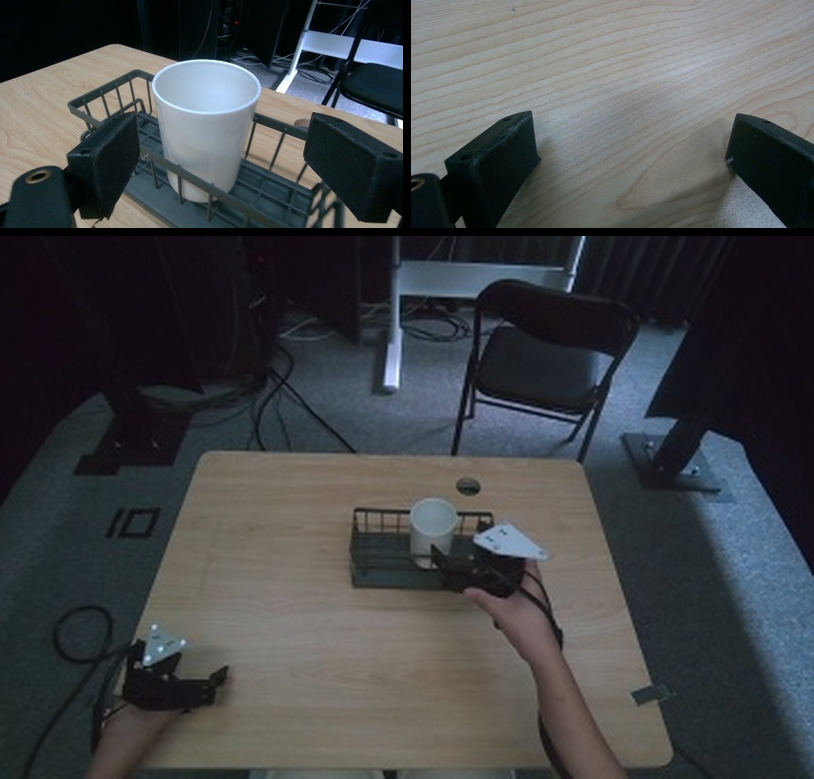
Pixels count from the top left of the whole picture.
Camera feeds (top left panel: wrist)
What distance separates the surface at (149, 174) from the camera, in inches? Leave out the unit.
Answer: 9.0
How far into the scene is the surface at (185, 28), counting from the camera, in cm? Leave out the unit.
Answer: 150.6
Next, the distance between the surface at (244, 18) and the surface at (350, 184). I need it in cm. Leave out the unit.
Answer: 210.1
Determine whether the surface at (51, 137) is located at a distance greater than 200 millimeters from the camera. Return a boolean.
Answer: True
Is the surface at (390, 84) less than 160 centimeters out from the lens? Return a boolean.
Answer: True
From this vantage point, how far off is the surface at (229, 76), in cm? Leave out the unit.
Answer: 17.2
